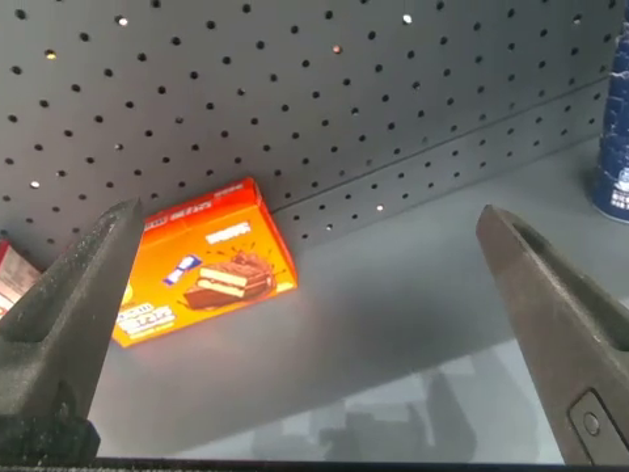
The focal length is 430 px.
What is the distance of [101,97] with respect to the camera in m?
0.286

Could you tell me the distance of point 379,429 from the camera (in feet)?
0.932

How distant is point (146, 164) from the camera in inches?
12.81

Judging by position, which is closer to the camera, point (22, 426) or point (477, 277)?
point (22, 426)

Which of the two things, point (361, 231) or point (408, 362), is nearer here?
point (408, 362)

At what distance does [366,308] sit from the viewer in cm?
35.6

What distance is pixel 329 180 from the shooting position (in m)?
0.378

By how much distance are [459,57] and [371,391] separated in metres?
0.253

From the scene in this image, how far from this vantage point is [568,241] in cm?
35.2

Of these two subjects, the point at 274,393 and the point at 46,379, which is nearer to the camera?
the point at 46,379

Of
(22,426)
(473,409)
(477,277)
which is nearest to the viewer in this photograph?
(22,426)

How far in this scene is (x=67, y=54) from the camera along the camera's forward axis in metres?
0.263

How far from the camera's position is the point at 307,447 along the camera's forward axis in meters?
0.286

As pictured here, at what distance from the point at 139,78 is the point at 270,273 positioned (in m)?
0.183

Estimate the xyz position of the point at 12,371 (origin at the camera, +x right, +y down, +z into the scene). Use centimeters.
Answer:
(-4.8, 2.1, 6.4)

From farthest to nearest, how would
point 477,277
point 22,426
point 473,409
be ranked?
point 477,277, point 473,409, point 22,426

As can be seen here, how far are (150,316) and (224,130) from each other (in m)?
0.176

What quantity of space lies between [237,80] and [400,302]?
0.683ft

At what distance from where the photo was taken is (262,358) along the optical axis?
1.135 ft

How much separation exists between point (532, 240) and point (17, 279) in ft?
1.183

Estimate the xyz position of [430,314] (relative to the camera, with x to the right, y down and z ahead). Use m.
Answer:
(0.087, 0.059, 0.337)

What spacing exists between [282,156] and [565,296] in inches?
11.31

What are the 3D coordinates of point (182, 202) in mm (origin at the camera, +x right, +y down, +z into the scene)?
(-110, -27, 355)
